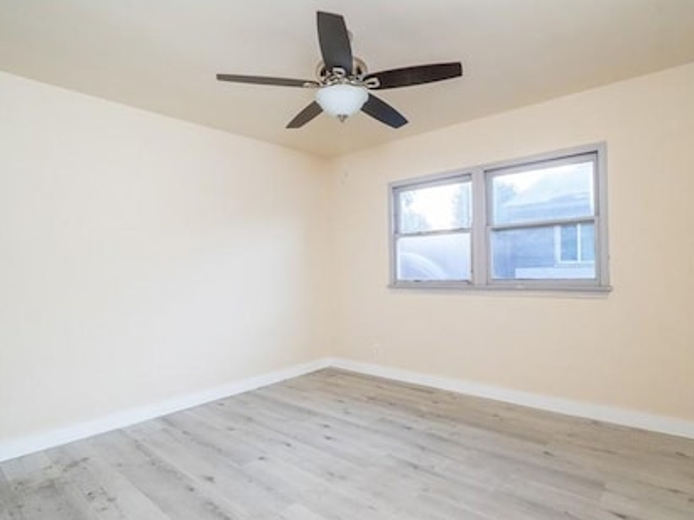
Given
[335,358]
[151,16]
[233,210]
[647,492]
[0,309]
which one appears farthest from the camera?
[335,358]

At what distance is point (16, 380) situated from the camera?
2.90 metres

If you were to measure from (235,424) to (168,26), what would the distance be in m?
2.79

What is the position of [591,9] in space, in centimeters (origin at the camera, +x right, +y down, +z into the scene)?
(136, -137, 218)

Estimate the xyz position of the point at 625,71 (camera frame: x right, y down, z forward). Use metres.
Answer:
(2.05, -1.36, 2.82)

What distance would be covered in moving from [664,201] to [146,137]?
4175 millimetres

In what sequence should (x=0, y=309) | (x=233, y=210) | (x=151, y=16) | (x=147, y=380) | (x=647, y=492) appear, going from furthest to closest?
(x=233, y=210)
(x=147, y=380)
(x=0, y=309)
(x=151, y=16)
(x=647, y=492)

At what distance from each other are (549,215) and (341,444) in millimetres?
2571

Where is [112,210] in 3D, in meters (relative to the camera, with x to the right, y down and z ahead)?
(-1.88, -0.38, 3.42)

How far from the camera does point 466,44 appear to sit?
255 cm

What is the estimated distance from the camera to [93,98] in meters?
3.38

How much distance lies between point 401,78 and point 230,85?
4.97ft

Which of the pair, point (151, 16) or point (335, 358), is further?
point (335, 358)

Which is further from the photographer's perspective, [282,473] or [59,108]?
[59,108]

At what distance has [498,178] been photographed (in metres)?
3.71

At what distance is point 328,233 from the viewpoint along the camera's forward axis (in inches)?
205

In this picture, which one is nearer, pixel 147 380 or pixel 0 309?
pixel 0 309

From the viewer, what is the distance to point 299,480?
2286 mm

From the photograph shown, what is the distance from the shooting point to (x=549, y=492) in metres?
1.98

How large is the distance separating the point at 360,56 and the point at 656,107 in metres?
2.19

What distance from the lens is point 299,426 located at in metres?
3.13

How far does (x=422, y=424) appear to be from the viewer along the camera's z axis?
302cm

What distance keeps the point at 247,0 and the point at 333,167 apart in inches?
117
